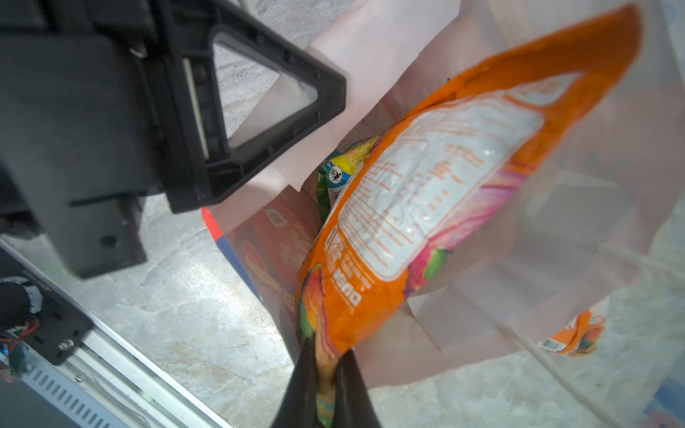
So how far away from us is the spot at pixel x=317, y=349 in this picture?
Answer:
79 millimetres
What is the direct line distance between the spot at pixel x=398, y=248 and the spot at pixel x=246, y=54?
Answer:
84 millimetres
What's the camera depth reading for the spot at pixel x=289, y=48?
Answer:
93 millimetres
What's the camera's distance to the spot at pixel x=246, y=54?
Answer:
88 millimetres
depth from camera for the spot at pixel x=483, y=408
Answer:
379 millimetres
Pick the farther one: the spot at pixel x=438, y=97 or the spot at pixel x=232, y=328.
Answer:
The spot at pixel x=232, y=328
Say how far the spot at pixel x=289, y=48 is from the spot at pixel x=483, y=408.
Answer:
523 millimetres
